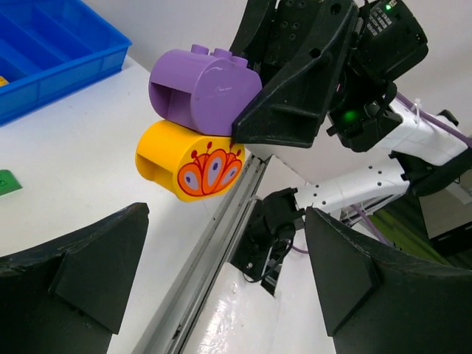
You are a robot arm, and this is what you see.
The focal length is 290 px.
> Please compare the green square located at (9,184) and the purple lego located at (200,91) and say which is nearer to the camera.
The purple lego
